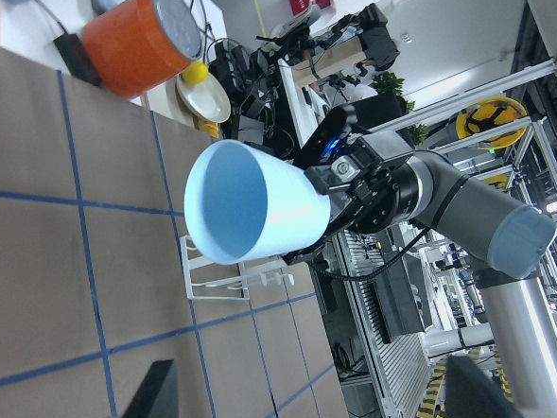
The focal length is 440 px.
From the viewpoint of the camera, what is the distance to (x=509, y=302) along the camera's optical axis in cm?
50.2

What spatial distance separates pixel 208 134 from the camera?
1.188 meters

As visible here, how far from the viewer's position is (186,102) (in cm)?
121.8

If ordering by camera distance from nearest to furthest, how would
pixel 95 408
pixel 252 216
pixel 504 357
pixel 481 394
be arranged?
pixel 481 394 < pixel 252 216 < pixel 504 357 < pixel 95 408

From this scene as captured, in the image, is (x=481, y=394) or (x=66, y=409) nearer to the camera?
(x=481, y=394)

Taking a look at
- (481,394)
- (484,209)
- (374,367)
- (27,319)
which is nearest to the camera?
(481,394)

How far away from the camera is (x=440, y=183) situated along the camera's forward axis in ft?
1.549

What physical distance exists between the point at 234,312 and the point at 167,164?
0.377 m

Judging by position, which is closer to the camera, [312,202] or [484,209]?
[312,202]

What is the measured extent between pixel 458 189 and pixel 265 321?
2.602ft

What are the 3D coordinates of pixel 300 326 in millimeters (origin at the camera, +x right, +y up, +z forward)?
(67, -361, 1343)

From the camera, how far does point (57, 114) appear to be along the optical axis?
731 mm

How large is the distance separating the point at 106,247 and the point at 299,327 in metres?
0.753

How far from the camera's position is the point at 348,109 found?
42.6 cm

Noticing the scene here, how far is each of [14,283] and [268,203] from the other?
1.567ft

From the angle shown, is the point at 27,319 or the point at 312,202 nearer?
the point at 312,202

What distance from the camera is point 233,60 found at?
1.421 m

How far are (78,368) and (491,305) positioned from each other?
55.8cm

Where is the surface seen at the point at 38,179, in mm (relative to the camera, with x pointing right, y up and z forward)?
(-363, 45, 659)

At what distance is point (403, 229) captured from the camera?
1.497 feet

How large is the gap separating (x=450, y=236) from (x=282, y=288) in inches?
34.38

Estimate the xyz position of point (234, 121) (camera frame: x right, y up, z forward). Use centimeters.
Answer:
(-14.1, 27.9, 139.5)

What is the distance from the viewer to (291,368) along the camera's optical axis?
120.8cm
